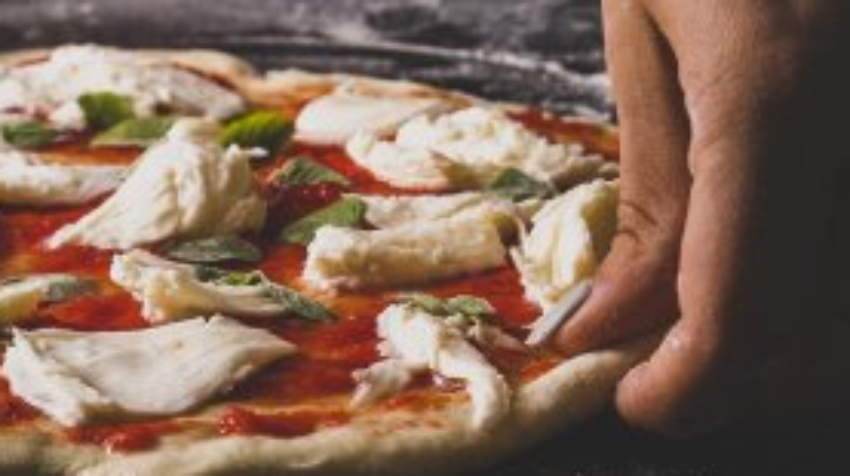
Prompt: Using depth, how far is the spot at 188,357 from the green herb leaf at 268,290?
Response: Somewhere around 42 mm.

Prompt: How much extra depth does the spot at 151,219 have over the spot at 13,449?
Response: By about 106 mm.

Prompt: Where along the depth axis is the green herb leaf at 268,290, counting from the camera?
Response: 669 mm, roughly.

